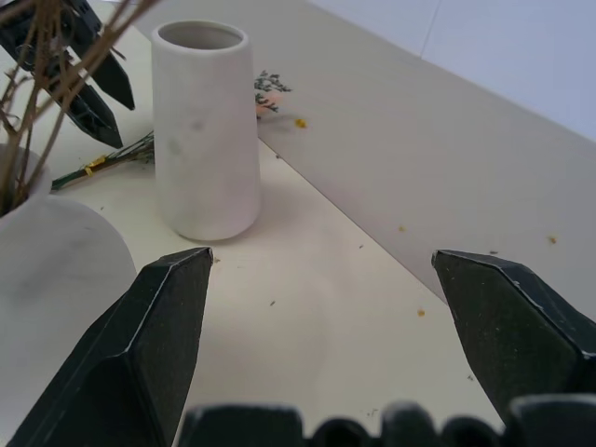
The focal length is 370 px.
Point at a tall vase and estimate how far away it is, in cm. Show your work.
Pixel: (208, 176)
Edge pixels: (201, 21), (210, 239)
Size in pixels = √((210 - 201)² + (239 - 21)²) = 218 px
Actual size ≈ 14.7 cm
Distance from the camera = focal length × actual size / size in pixels = 370 × 14.7 / 218 = 24.9 cm
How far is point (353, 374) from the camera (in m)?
0.229
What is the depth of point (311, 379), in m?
0.223
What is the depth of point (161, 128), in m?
0.231
